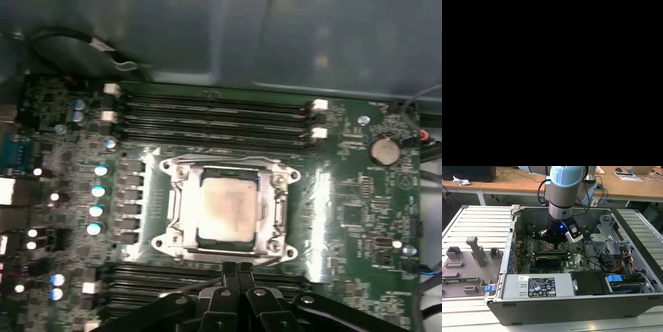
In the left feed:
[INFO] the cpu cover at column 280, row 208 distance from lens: 0.194 m
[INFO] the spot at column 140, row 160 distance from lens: 0.202 m
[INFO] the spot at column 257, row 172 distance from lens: 0.198 m
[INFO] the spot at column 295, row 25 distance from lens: 0.134 m
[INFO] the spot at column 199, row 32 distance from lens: 0.149 m
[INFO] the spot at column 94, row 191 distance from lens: 0.191 m
